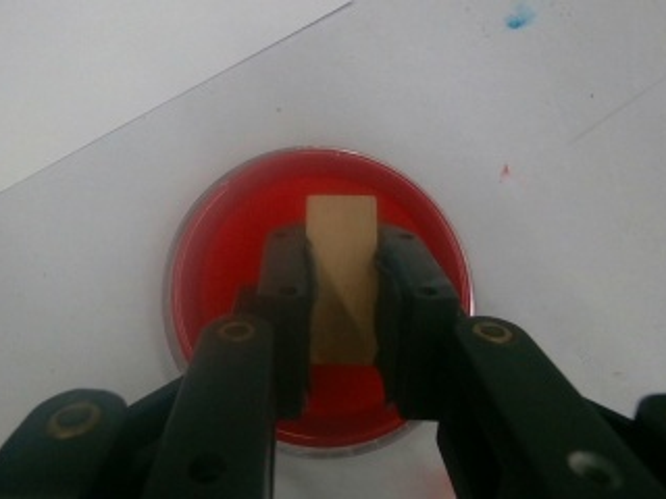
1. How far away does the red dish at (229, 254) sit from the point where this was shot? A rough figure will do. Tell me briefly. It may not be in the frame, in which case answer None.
Roughly 11 cm.
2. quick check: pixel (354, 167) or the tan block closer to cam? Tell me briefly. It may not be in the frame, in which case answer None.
Looks like the tan block.
